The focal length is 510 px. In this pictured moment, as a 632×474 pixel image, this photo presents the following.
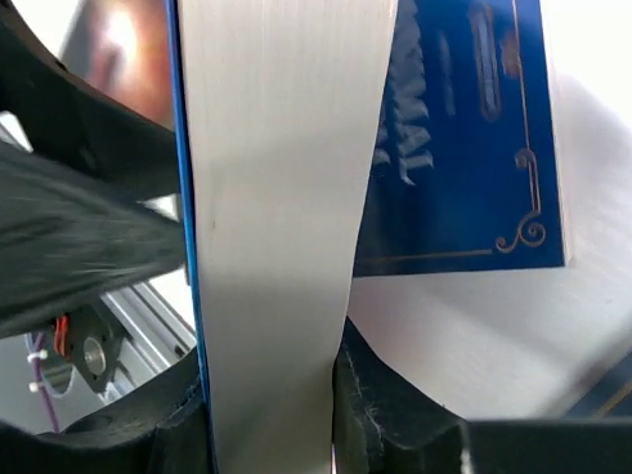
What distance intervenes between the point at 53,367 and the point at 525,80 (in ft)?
1.484

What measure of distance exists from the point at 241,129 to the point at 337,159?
0.054 feet

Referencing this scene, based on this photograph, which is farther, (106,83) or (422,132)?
(106,83)

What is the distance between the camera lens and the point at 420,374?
0.216 m

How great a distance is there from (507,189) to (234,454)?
0.131 metres

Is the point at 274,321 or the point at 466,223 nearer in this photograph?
the point at 274,321

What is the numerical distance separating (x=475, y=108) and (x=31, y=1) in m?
0.397

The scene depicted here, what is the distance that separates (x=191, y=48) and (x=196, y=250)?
0.029 m

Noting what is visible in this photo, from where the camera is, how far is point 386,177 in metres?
0.208

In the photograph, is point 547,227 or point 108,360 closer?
point 547,227

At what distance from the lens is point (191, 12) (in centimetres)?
6.5

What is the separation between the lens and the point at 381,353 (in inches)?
8.95

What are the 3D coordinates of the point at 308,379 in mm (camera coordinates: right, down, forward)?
(-2, 28, 99)

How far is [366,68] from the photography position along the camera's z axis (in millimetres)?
77

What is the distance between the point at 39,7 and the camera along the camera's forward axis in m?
0.405

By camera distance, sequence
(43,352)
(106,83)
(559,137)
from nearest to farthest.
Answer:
1. (559,137)
2. (106,83)
3. (43,352)

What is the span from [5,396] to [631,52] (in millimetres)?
634

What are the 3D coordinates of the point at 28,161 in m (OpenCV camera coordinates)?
(-0.078, -0.020, 0.136)

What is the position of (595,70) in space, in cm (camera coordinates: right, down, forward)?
(8.8, -5.2, 16.3)

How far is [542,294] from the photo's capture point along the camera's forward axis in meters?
0.180

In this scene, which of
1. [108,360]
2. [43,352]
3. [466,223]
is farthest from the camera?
[43,352]

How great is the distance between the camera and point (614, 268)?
0.164 meters

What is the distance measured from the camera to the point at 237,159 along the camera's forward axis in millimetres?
75
